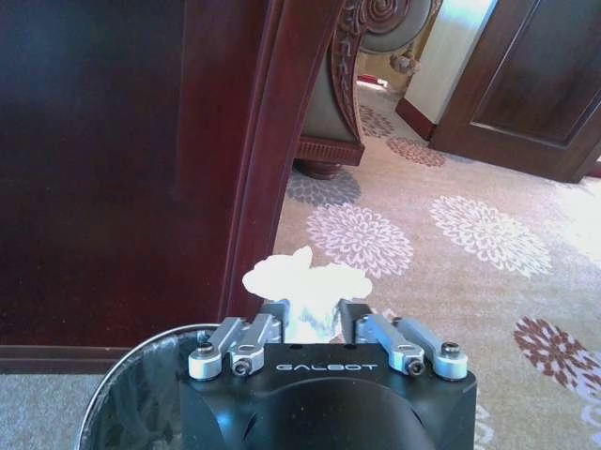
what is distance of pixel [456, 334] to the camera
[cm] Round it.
86 cm.
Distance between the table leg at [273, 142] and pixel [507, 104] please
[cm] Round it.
171 cm.
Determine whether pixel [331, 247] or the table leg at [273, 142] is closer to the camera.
The table leg at [273, 142].
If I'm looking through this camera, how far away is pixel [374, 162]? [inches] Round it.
61 in.
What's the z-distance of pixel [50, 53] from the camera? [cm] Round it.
35 cm.
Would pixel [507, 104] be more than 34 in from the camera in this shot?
Yes.
